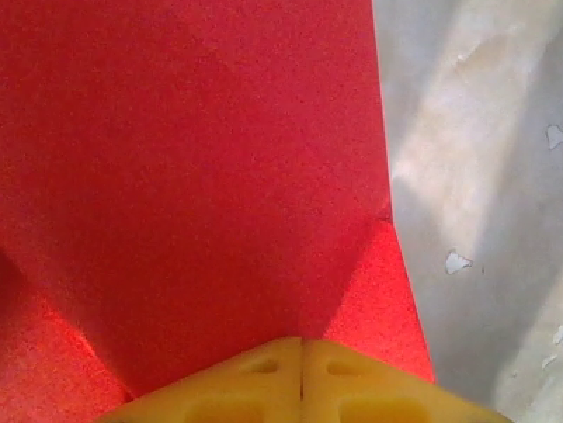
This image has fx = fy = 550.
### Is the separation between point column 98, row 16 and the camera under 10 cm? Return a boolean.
True

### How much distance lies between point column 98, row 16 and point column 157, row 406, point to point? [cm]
About 4.8 cm.

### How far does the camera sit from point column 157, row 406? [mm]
About 72 mm.

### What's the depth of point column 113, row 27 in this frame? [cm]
About 6.2 cm.

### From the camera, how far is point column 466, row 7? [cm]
About 10.8 cm.

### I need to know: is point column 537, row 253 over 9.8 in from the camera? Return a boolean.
False

